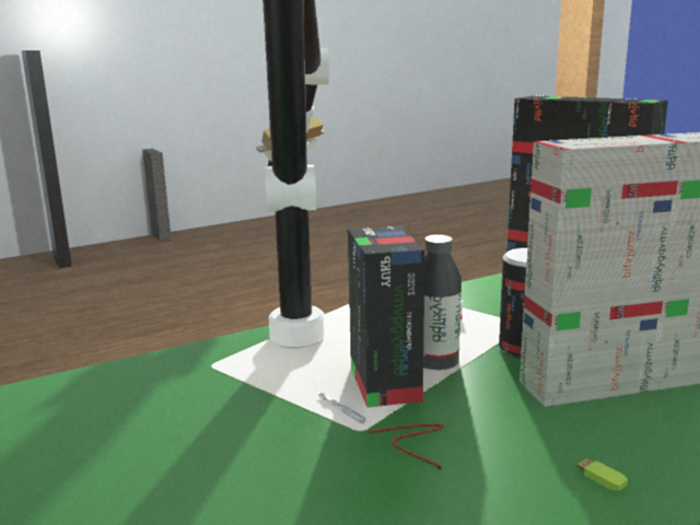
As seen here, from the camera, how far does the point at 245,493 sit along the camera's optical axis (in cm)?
59.6

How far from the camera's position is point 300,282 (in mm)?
862

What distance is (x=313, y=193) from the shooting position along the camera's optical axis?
0.823 metres

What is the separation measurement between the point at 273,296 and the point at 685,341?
2.245 meters

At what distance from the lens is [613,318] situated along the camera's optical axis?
2.334ft

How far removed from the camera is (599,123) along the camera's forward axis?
0.927 meters

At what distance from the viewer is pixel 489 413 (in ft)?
2.342

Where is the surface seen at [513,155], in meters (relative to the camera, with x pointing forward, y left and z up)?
(1.020, -0.240, 0.156)

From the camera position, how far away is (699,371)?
75.9 centimetres

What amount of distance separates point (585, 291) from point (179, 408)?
436mm

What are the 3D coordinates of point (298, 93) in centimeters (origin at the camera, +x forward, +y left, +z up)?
(75.7, 5.6, 18.4)

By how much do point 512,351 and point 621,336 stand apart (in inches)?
5.73

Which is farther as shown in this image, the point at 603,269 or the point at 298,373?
the point at 298,373

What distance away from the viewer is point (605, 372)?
28.71 inches

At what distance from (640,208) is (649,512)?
28.5 centimetres

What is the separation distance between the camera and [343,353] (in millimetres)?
857

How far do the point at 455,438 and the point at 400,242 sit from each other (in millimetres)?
201

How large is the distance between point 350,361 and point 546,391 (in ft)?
0.738

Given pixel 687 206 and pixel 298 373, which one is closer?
pixel 687 206

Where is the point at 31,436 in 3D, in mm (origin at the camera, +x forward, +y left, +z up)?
(690, 315, -173)
